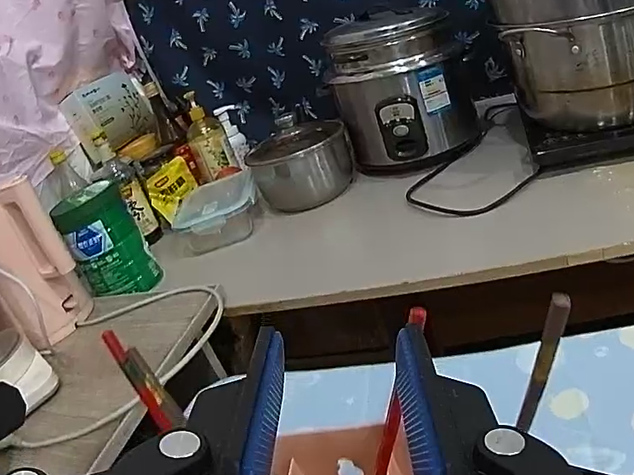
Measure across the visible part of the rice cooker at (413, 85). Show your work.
Real size ≈ 23.0 cm
Endpoints: (335, 100), (467, 75)
Size in pixels = sqrt((467 - 335)^2 + (100 - 75)^2) = 134 px
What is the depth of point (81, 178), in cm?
101.3
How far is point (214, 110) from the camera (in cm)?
125.9
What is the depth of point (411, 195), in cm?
82.6
